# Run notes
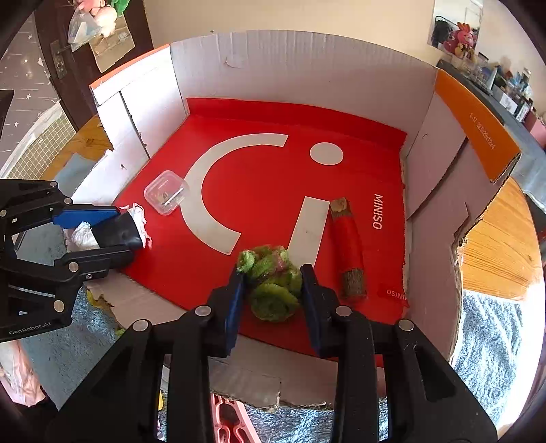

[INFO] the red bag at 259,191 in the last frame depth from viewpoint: 167mm
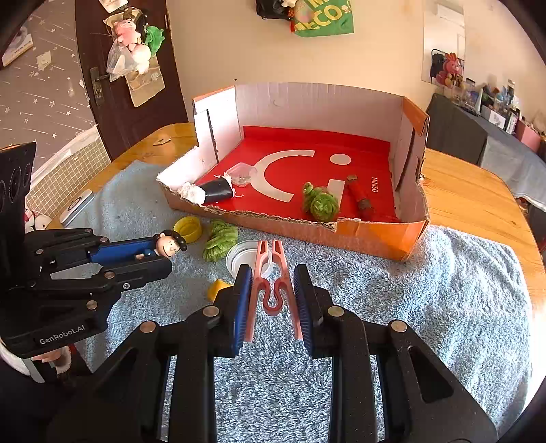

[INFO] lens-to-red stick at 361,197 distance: 203mm
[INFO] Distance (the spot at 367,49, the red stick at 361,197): 1173mm
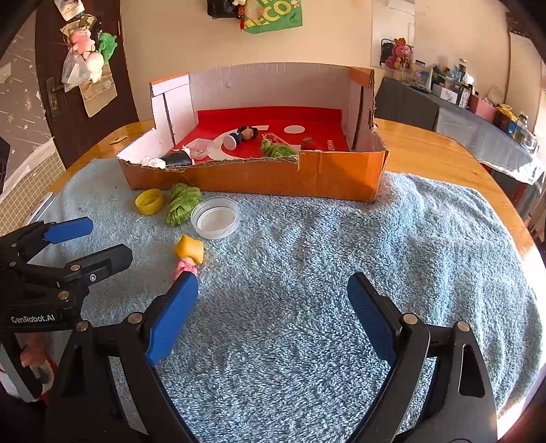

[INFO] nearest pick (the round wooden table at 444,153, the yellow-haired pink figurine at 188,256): the yellow-haired pink figurine
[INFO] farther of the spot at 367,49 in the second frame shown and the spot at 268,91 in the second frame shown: the spot at 367,49 in the second frame shown
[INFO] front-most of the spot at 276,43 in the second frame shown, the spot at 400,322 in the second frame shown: the spot at 400,322 in the second frame shown
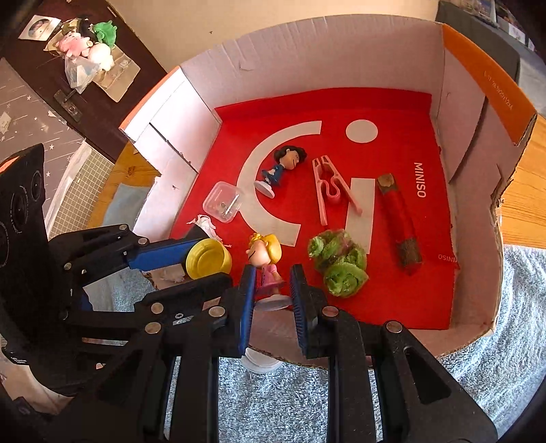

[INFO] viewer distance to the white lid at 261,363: 128mm
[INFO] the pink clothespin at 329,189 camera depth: 153mm
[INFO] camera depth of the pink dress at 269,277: 111mm
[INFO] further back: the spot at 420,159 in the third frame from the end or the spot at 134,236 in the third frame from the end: the spot at 134,236 in the third frame from the end
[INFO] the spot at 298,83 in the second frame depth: 275mm
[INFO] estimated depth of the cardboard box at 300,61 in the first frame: 153mm
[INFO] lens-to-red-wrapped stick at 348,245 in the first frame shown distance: 123mm
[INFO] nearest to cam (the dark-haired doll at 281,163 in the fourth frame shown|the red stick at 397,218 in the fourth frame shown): the red stick
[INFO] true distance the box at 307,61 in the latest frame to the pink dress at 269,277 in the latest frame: 190mm
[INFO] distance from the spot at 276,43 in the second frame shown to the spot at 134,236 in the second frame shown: 1315mm
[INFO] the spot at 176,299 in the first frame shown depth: 117mm
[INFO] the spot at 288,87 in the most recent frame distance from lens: 191mm
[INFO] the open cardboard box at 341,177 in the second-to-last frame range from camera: 158mm
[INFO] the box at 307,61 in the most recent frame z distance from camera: 158mm
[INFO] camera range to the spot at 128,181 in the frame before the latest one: 207mm
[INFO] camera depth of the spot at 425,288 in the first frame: 98mm
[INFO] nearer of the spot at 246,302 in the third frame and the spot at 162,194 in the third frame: the spot at 246,302 in the third frame
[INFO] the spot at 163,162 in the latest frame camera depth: 196mm
